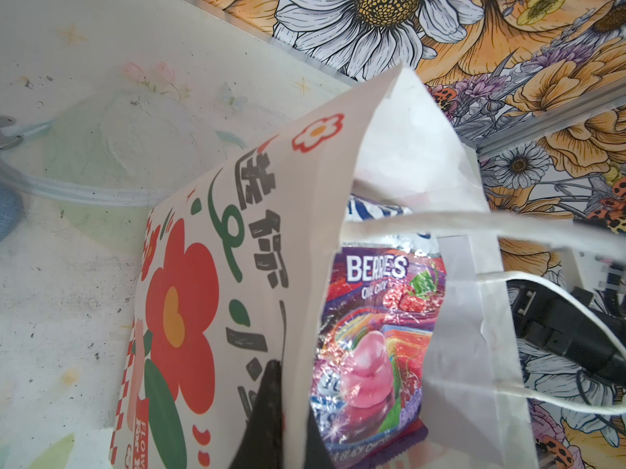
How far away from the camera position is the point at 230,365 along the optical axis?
0.349 ft

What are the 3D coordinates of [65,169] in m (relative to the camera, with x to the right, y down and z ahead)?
(-0.259, -0.063, 0.245)

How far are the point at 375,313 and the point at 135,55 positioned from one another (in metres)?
0.400

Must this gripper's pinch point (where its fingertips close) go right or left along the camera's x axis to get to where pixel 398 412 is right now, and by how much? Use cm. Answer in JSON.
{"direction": "right", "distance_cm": 5.7}

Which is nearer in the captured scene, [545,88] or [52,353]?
[52,353]

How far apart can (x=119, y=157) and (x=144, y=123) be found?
0.053 meters

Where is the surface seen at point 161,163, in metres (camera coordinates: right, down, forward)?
(-0.187, -0.082, 0.302)

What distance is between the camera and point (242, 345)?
10.2 centimetres

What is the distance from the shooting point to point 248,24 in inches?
17.19

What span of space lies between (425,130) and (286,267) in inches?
3.57

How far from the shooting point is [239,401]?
10.2 cm

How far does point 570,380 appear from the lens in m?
0.688

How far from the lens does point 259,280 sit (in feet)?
0.324

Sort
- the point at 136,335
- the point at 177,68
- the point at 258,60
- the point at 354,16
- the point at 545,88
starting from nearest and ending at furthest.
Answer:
1. the point at 136,335
2. the point at 177,68
3. the point at 258,60
4. the point at 354,16
5. the point at 545,88

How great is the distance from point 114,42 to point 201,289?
1.172 feet

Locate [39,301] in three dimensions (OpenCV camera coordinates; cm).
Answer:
(-25.3, 5.9, 21.8)

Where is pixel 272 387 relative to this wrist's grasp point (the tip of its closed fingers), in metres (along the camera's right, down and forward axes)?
(-0.001, -0.005, -0.016)

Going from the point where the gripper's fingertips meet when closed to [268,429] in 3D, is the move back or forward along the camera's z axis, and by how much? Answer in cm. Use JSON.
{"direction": "back", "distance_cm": 3.0}

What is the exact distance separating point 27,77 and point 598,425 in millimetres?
1117

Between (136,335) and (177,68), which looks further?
(177,68)

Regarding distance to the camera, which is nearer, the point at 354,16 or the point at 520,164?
the point at 354,16

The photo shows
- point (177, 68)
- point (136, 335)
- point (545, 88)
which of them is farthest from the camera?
point (545, 88)

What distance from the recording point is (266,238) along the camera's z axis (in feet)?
0.323

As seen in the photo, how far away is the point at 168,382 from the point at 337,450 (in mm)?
94

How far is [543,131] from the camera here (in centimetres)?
75.2

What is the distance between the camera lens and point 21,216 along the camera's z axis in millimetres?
219

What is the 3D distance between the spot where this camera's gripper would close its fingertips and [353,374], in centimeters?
4.4
